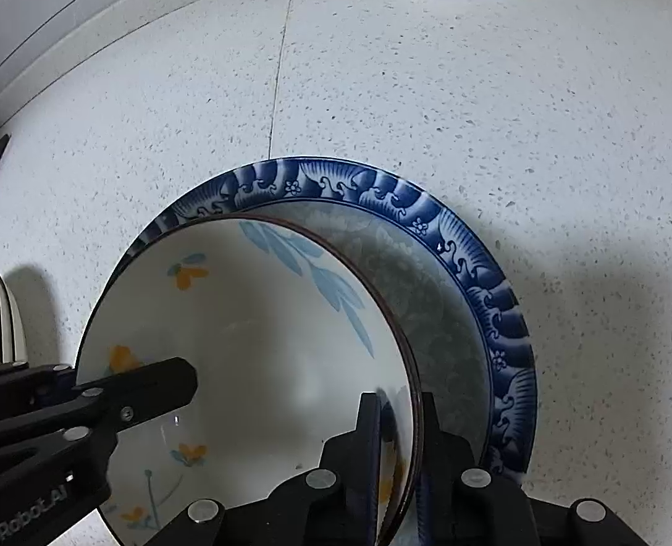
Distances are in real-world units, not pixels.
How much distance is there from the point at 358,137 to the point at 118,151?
183 millimetres

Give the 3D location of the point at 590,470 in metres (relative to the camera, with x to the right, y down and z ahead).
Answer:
(0.101, 0.079, 0.112)

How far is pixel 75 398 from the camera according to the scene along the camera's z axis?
0.100 meters

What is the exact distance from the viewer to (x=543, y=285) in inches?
5.64

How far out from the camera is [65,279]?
0.210m

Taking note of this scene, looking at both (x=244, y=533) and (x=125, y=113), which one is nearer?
(x=244, y=533)

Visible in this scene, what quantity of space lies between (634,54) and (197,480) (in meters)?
0.375

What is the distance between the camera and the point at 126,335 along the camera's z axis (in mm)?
124

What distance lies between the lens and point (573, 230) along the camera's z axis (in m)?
0.148

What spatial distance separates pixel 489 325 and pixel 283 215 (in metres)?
0.081

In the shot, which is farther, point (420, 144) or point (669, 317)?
point (420, 144)

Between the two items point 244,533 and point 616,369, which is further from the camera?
point 616,369

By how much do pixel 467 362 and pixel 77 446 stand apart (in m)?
0.130

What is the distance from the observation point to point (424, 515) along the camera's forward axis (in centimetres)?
6.5

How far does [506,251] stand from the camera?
15.2cm

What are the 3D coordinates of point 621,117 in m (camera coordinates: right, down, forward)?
(0.163, -0.099, 0.164)

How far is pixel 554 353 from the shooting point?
0.132 m

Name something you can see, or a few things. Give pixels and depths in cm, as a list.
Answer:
- blue-rimmed plate (484, 275): 10.6 cm
- speckled counter (633, 170): 15.1 cm
